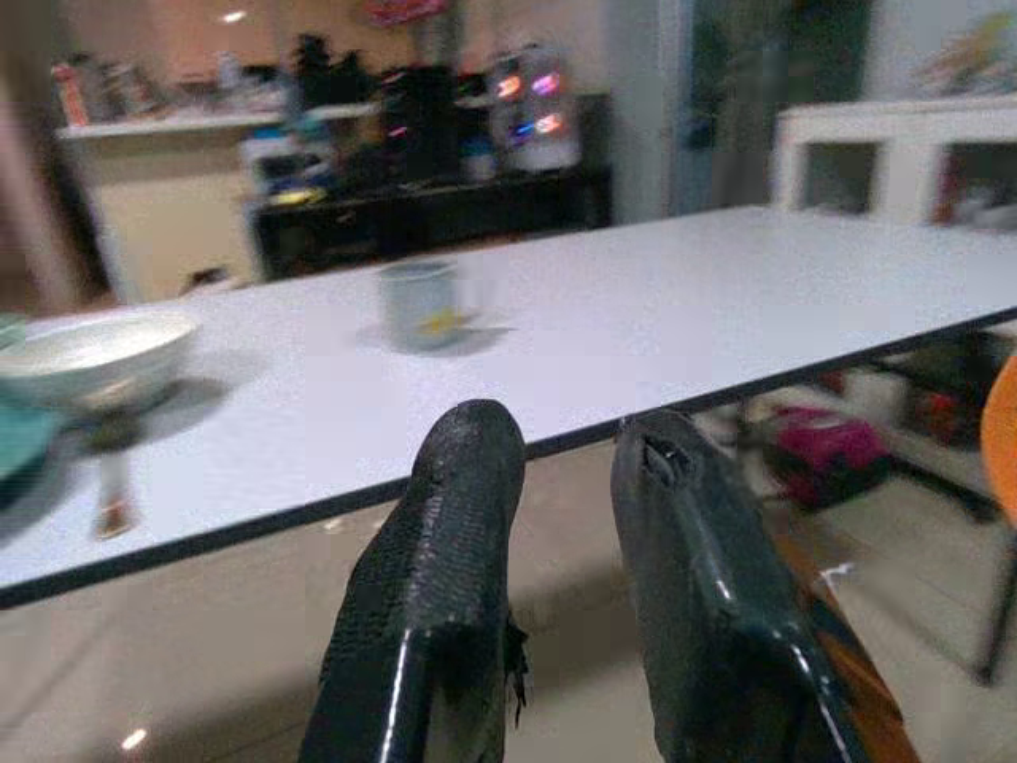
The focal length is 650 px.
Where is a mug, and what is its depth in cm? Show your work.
Position in the image: (425, 318)
Endpoints: (385, 310), (457, 300)
Size in the image = sqrt((457 - 385)^2 + (310 - 300)^2) = 73 px
Physical size: about 7.1 cm
Distance from the camera = focal length * physical size / size in the image = 650 * 7.1 / 73 = 63.2 cm
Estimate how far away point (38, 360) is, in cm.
54.1
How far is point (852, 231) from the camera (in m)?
0.98
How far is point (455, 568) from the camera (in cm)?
6.2
